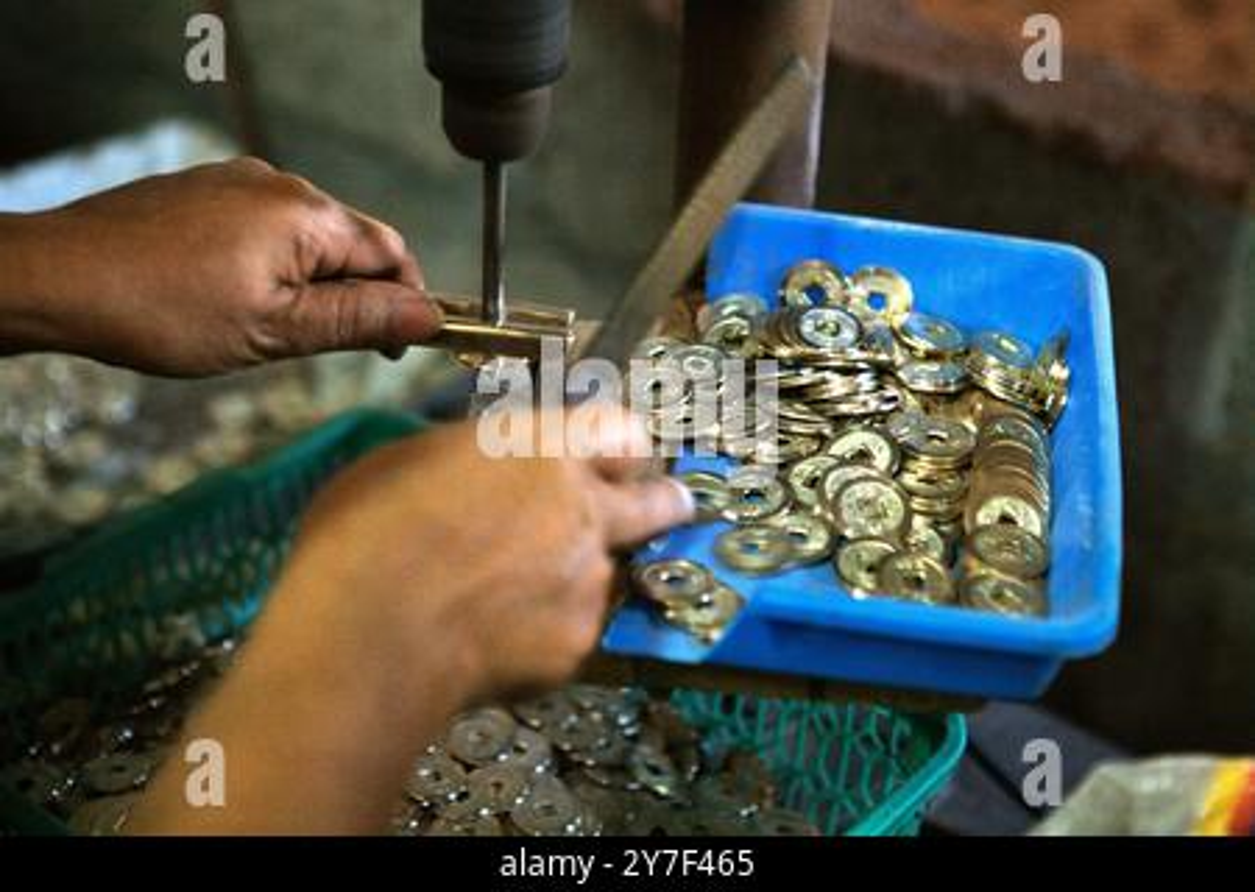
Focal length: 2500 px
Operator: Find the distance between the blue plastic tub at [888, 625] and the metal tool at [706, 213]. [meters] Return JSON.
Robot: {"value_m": 0.199}
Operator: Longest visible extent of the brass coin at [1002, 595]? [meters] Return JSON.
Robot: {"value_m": 0.038}
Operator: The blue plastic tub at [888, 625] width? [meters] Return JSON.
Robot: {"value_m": 0.209}
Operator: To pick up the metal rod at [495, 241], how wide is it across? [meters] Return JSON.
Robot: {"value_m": 0.009}
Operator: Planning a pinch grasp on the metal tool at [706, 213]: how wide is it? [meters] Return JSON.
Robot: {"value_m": 0.018}
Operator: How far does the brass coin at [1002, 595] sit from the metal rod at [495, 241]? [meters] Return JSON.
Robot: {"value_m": 0.293}
